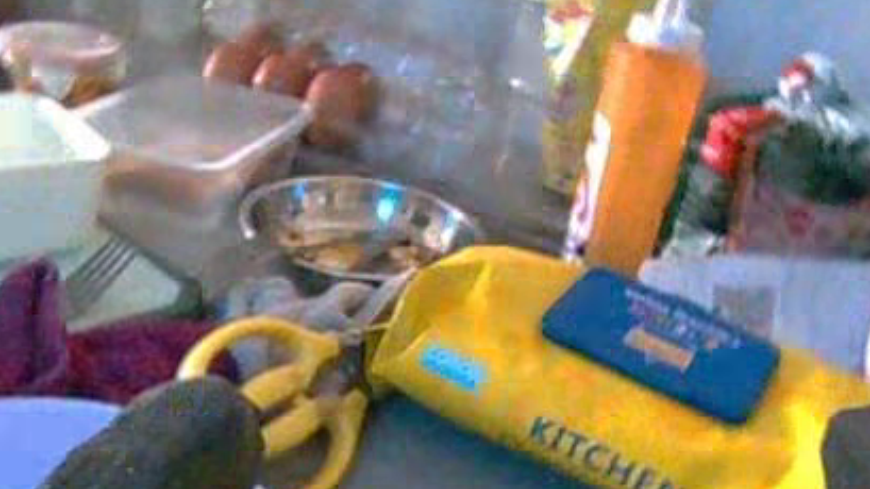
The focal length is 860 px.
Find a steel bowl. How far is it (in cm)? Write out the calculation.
Position in the image: (343, 228)
Edge pixels: (243, 229), (481, 229)
Span in the image = 481 − 243 = 238 px
True span ≈ 13.8 cm
Depth = focal length × true span ÷ span in the image = 860 × 13.8 ÷ 238 = 49.9 cm
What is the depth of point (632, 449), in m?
0.325
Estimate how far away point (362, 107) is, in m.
0.672
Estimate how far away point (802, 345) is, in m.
0.468
